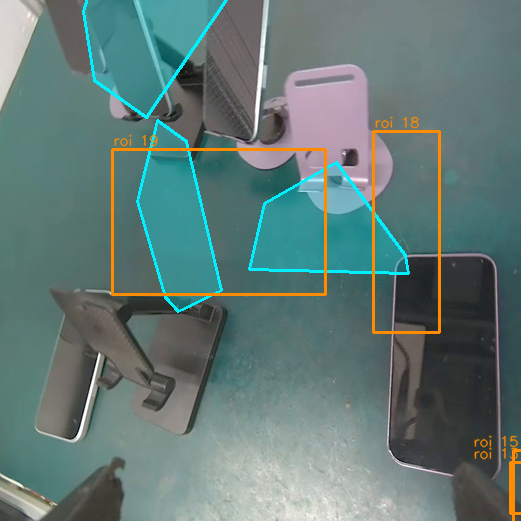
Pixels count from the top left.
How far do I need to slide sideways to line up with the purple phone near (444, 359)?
4.5 in right to line up with the purple phone near (444, 359).
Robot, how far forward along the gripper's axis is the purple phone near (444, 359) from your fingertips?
Around 5.4 in to go.
